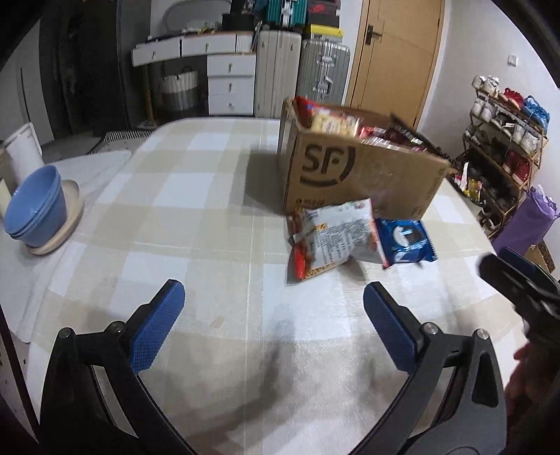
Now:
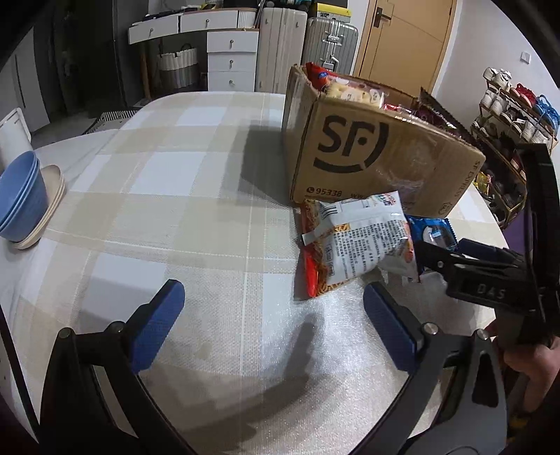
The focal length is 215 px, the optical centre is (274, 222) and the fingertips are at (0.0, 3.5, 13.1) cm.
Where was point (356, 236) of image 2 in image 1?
[332, 232]
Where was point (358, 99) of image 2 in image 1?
[337, 127]
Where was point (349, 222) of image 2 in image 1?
[326, 222]
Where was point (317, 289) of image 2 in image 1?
[304, 273]
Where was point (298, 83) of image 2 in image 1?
[289, 115]
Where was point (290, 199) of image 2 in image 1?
[284, 209]
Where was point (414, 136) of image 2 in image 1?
[378, 154]
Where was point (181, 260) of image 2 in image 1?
[198, 256]
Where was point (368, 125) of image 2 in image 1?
[339, 149]
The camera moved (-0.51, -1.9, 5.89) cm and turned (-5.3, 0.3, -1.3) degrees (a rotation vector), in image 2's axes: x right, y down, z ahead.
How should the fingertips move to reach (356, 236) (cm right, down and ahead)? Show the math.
In image 1: (332, 232)
Lens distortion: too large to triangulate
Depth by eye ≈ 15.5 cm
Right of the camera ≈ 6.2 cm
Down from the camera ≈ 1.0 cm
From the fingertips = (right, down, depth) − fingertips = (6.2, 1.0, 15.5) − (0.0, 3.5, 13.1) = (6.2, -2.5, 2.4) cm
Between the fingers? no
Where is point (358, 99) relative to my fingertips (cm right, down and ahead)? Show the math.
In image 1: (337, 127)
Lens distortion: too large to triangulate
Depth by eye ≈ 20.7 cm
Right of the camera ≈ 9.7 cm
Down from the camera ≈ -14.3 cm
From the fingertips = (right, down, depth) − fingertips = (9.7, -14.3, 20.7) − (0.0, 3.5, 13.1) = (9.7, -17.8, 7.6) cm
Between the fingers? no
